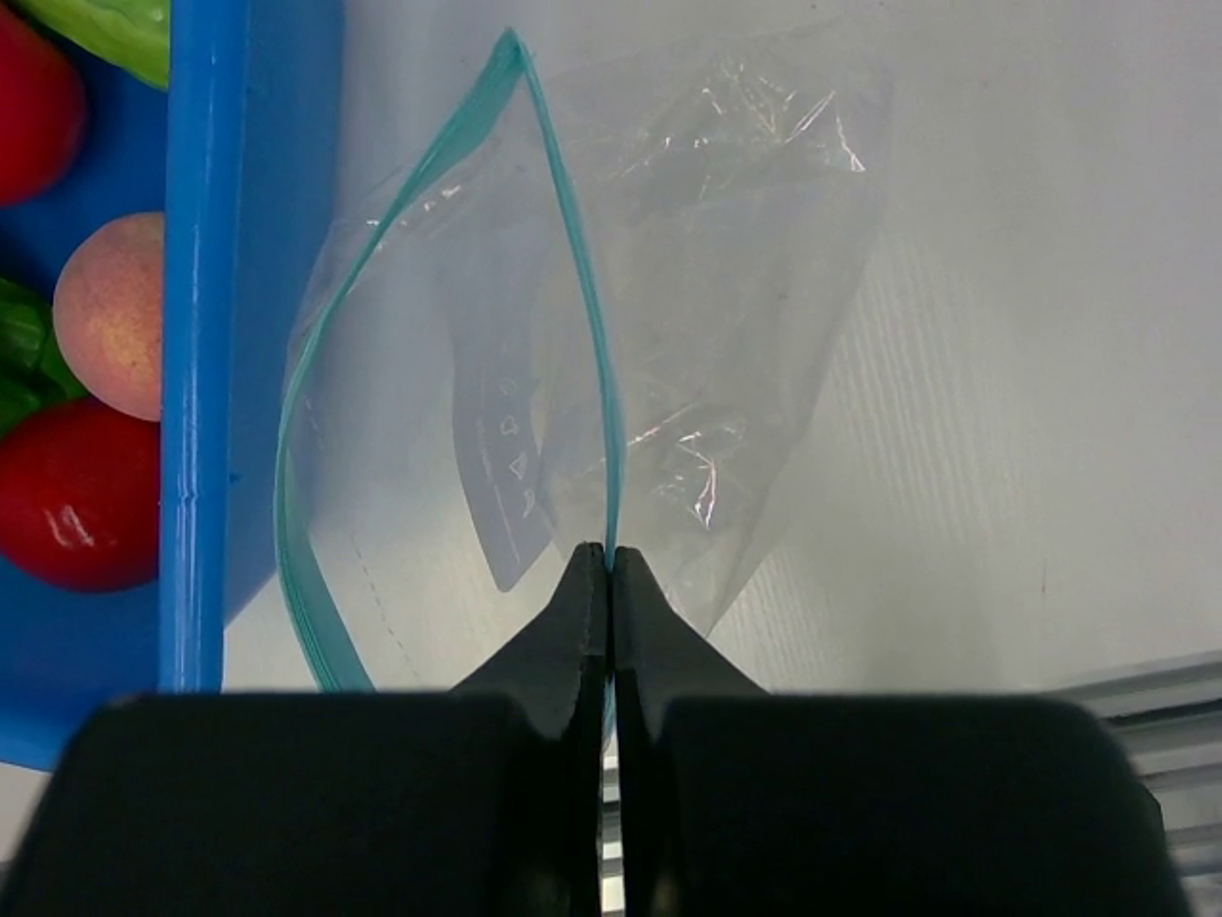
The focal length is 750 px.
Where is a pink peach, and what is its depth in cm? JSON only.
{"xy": [107, 291], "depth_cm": 24.6}
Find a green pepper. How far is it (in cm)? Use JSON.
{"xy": [125, 33], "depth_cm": 25.6}
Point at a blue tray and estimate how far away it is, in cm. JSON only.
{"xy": [239, 180], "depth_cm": 19.4}
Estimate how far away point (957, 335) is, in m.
0.297
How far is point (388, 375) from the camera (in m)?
0.326
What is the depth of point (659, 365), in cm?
31.3
